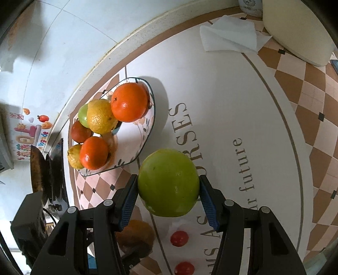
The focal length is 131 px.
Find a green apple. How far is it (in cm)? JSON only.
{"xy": [169, 182], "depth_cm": 9.0}
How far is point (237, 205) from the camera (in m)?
0.070
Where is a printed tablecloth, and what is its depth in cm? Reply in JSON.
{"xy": [232, 106], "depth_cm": 15.2}
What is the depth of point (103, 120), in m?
0.195
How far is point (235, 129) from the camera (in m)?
0.148
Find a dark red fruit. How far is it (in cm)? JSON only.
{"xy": [80, 131], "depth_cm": 24.6}
